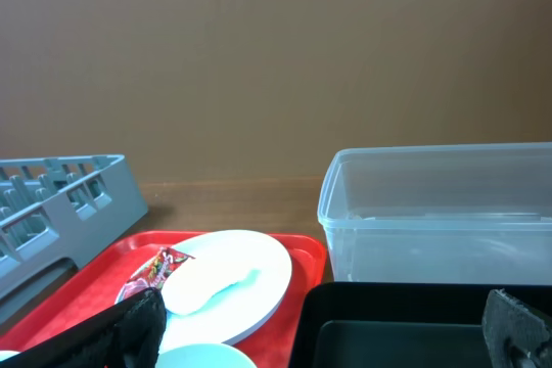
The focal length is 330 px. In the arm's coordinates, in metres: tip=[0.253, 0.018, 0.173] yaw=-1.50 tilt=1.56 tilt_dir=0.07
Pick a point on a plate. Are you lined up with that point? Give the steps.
Plate: pixel (241, 307)
Going straight down, the gripper lands: below the image
Offset right in the image ≈ -0.102 m
Offset up in the image ≈ 0.182 m
Image right, in the arm's axes = (cos(yaw), sin(yaw)) = (cos(-1.50), sin(-1.50)) = (0.071, -0.997)
Image up, in the arm's axes = (-sin(yaw), cos(yaw)) = (0.997, 0.071)
Move = offset right × image right + offset up × image up = -0.102 × (0.071, -0.997) + 0.182 × (0.997, 0.071) = (0.174, 0.115) m
Goal = tip + move = (0.253, 0.018) + (0.174, 0.115) = (0.427, 0.133) m
Distance to move = √(0.174² + 0.115²) = 0.209 m
Lined up (within 0.02 m)? 0.209 ≥ 0.02, so no
